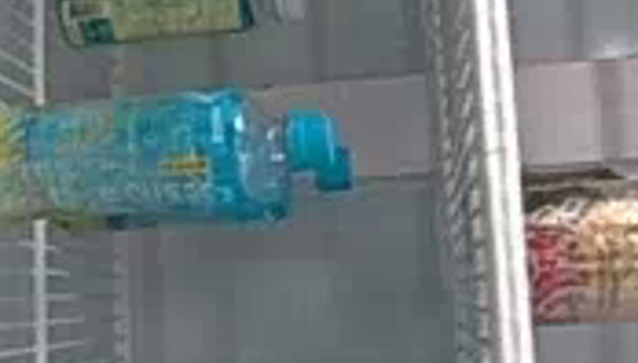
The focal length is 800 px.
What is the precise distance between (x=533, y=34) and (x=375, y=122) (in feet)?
0.50

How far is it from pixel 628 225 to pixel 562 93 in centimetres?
32.1

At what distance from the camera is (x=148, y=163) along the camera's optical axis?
1.312 feet

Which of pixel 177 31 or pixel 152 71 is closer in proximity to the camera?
pixel 177 31

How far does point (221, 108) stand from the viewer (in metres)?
0.40

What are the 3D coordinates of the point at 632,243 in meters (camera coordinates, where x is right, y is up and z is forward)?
(0.136, -0.028, 0.361)

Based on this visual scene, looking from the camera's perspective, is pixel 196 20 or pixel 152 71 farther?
pixel 152 71

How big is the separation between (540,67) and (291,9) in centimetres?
23.0

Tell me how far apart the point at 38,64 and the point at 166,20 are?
3.72 inches

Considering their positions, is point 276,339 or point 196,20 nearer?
point 196,20

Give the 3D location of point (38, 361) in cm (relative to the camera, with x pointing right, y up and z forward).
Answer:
(-18.4, -11.7, 50.2)

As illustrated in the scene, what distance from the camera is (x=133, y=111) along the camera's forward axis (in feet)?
1.33

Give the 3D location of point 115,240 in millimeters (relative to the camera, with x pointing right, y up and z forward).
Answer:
(-181, -52, 688)

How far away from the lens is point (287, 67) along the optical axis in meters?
0.71

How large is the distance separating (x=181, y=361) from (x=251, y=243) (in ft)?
0.39

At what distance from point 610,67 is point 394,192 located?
7.84 inches

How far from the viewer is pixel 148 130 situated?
40.0 centimetres

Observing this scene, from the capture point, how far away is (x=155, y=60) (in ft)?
2.36

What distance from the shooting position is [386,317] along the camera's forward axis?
666mm

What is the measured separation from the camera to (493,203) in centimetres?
31.9

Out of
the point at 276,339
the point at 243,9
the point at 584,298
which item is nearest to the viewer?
the point at 584,298

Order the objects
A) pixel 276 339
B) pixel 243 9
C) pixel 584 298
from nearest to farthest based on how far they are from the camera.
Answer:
pixel 584 298 < pixel 243 9 < pixel 276 339

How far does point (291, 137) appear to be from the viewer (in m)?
0.41
